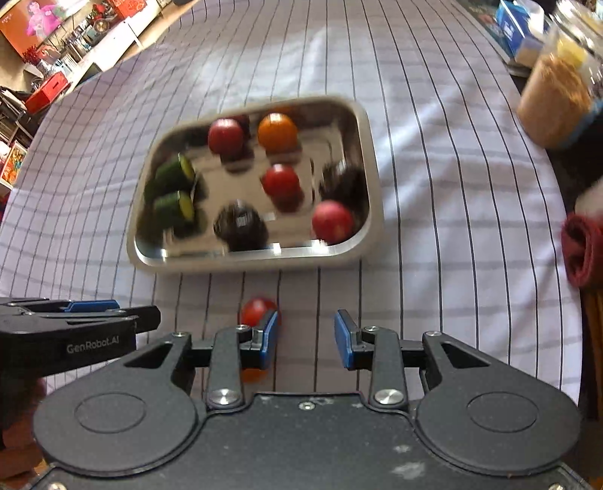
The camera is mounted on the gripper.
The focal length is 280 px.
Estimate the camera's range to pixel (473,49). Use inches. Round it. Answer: 12 inches
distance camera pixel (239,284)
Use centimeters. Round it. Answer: 25 centimeters
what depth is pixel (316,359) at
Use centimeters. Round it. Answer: 22 centimeters
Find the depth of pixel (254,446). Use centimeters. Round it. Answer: 4 centimeters
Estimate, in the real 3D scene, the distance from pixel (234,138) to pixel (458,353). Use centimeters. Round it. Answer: 28 centimeters
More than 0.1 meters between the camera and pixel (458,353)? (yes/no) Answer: no
